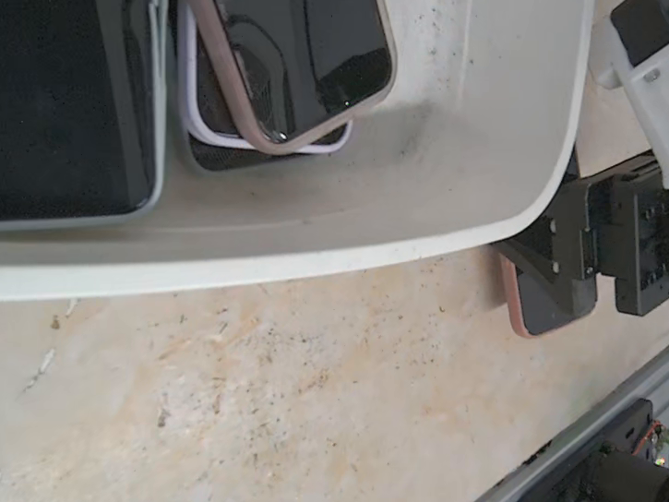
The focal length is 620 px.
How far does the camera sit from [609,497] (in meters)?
0.467

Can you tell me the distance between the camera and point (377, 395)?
34.7 cm

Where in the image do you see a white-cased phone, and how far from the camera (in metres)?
(202, 95), 0.225 metres

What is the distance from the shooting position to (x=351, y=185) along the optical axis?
31.1 cm

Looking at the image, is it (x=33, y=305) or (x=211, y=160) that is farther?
(x=211, y=160)

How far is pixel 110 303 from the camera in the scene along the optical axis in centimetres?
24.5

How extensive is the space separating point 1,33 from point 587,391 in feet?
1.568

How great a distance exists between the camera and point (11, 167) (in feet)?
0.582

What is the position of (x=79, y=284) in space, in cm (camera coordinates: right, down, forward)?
(-6.4, 0.8, 15.8)

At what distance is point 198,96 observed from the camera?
224 mm

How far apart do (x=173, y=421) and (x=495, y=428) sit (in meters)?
0.246

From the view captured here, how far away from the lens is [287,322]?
0.301m

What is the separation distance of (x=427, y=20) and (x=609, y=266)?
0.152m

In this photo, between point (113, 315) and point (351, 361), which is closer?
point (113, 315)

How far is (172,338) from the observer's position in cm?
26.3

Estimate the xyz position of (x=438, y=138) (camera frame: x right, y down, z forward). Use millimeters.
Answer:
(58, -56, 340)

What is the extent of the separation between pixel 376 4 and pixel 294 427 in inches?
7.52

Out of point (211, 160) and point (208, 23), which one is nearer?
point (208, 23)
